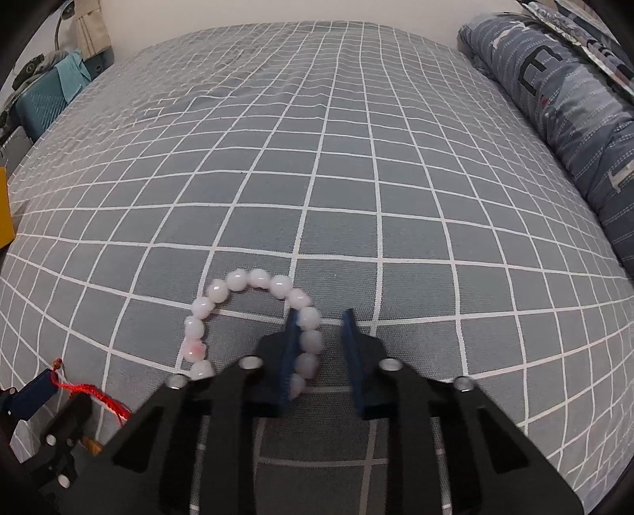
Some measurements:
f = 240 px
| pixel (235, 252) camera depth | 136 mm |
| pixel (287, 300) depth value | 120 mm |
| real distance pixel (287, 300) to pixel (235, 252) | 45 mm |
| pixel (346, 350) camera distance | 98 mm |
